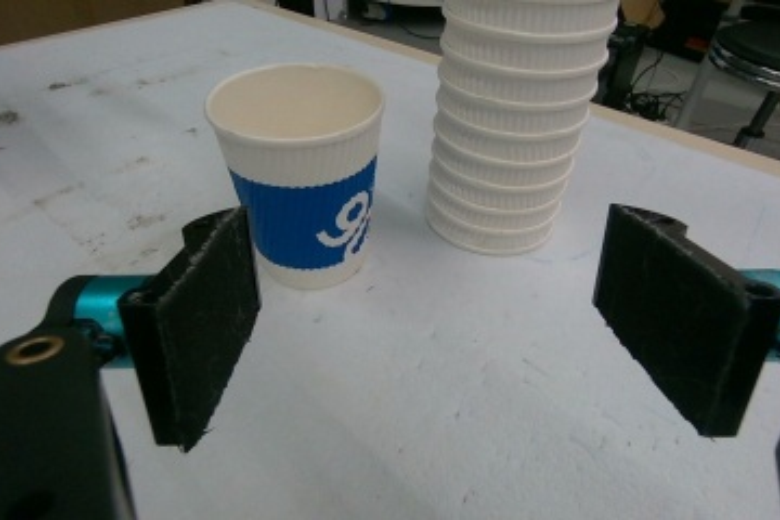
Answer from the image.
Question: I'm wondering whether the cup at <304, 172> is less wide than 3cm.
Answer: no

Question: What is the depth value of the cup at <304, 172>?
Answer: 19.1cm

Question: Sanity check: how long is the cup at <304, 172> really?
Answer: 11.0cm

